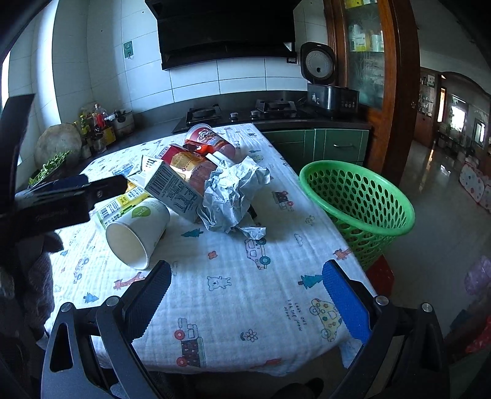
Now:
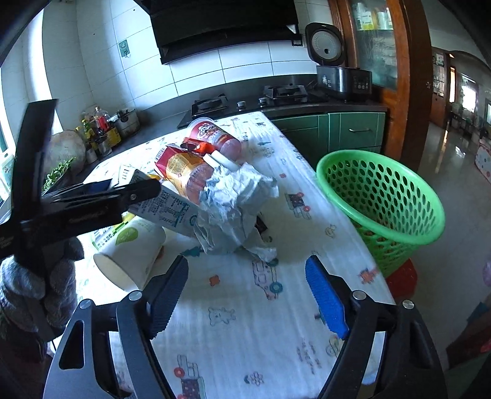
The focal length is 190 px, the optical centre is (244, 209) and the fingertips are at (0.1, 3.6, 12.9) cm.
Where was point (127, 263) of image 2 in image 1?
[141, 233]
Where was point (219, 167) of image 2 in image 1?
[223, 161]
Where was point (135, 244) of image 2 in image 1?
[148, 220]
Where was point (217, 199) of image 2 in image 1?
[221, 184]
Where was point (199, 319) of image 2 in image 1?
[199, 285]
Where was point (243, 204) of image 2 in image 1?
[243, 188]
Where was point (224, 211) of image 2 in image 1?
[226, 193]
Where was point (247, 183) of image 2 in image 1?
[247, 171]
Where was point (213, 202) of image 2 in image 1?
[217, 187]
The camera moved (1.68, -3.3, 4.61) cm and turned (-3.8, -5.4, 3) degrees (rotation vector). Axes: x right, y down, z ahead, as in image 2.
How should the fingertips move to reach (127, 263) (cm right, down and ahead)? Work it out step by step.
Same point in image 1: (141, 233)
Lens distortion: too large to triangulate
Estimated depth ≈ 15.5 cm
Right of the camera ≈ -11.5 cm
Down from the camera ≈ 5.3 cm
Offset = (right, down, depth) − fingertips = (-11.5, 5.3, 15.5) − (0.1, 3.6, 12.9) = (-11.6, 1.7, 2.6) cm
Would the fingertips close on that exact spot? no
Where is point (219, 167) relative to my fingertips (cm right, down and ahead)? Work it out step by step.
Same point in image 1: (223, 161)
Lens distortion: small
With the camera's turn undone = (223, 161) rotated by (3.8, 5.4, -3) degrees = (238, 148)
Shift in x = 238 − 219 = 19 px
Pixels from centre = 238 − 244 = -6 px
Depth = (focal length × move right − pixels from centre × move ahead) / shift = (190 × 1.68 − (-6) × 4.61) / 19 = (319.2 − (-27.66)) / 19 = 346.86 / 19 = 18.3 cm
Right of the camera = (x − centre x) × depth / focal length = (219 − 244) × 18.3 / 190 = -2.4 cm
Down from the camera = (y − centre y) × depth / focal length = (167 − 209) × 18.3 / 190 = -4.0 cm
Offset = (right, down, depth) − fingertips = (-2.4, -4.0, 18.3) − (0.1, 3.6, 12.9) = (-2.5, -7.6, 5.4) cm
Would the fingertips close on that exact spot? no
